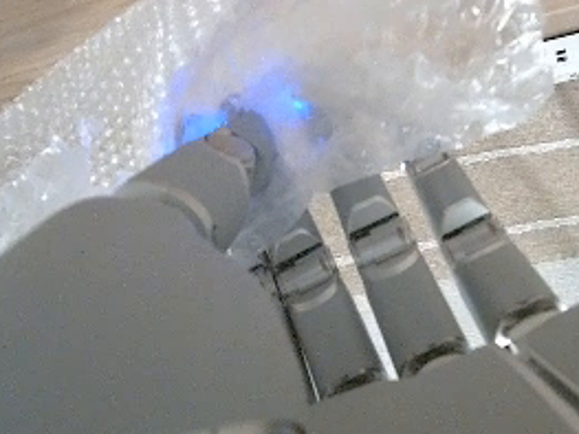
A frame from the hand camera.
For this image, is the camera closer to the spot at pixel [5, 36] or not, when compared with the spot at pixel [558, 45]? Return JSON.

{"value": true}

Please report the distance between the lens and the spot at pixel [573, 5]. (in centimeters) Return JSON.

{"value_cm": 54.6}

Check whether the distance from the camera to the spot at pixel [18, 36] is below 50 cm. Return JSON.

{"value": true}

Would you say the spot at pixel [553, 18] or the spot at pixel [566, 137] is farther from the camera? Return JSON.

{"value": "spot at pixel [566, 137]"}

